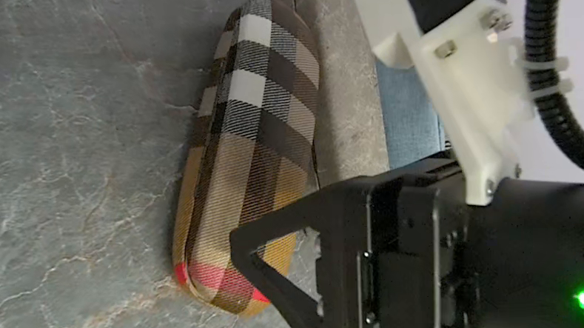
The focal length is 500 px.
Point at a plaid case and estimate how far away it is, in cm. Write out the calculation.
Position in the image: (249, 169)
Opposite edges: (217, 306), (288, 8)
Span in pixels = sqrt((288 - 217)**2 + (306 - 8)**2) = 306 px
Actual span ~ 15.9 cm
Distance from the camera = focal length * actual span / span in pixels = 500 * 15.9 / 306 = 26.0 cm
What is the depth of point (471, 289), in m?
0.151
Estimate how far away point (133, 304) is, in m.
0.228
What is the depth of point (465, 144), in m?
0.153
